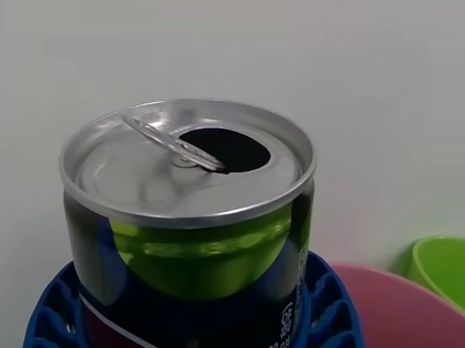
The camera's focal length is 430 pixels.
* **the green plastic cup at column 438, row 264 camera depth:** 0.451 metres
